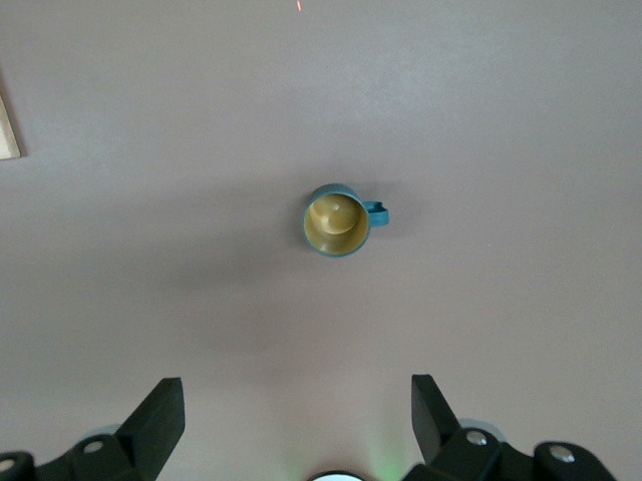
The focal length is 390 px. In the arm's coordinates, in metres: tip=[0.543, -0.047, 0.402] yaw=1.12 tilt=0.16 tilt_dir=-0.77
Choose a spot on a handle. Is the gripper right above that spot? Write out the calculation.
Handle: pixel (377, 212)
Where the gripper would land: (326, 212)
Error right in the image: about 0.065 m
Error up in the image: about 0.011 m
Image right, in the arm's axes = (cos(yaw), sin(yaw)) = (cos(1.12), sin(1.12)) = (0.436, 0.900)
Image up, in the arm's axes = (-sin(yaw), cos(yaw)) = (-0.900, 0.436)
Move = error right * image right + error up * image up = 0.065 * (0.436, 0.900) + 0.011 * (-0.900, 0.436) = (0.018, 0.063) m
New position = tip + move = (0.543, -0.047) + (0.018, 0.063) = (0.561, 0.016) m
Distance to move = sqrt(0.018^2 + 0.063^2) = 0.066 m
Lined up (within 0.02 m)? 0.066 >= 0.02, so no
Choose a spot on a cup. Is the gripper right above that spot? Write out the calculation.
Cup: pixel (339, 220)
Where the gripper would land: (326, 212)
Error right in the image: about 0.018 m
Error up in the image: about -0.011 m
Image right, in the arm's axes = (cos(yaw), sin(yaw)) = (cos(1.12), sin(1.12)) = (0.436, 0.900)
Image up, in the arm's axes = (-sin(yaw), cos(yaw)) = (-0.900, 0.436)
Move = error right * image right + error up * image up = 0.018 * (0.436, 0.900) + (-0.011) * (-0.900, 0.436) = (0.018, 0.011) m
New position = tip + move = (0.543, -0.047) + (0.018, 0.011) = (0.561, -0.036) m
Distance to move = sqrt(0.018^2 + 0.011^2) = 0.021 m
Lined up (within 0.02 m)? 0.021 >= 0.02, so no
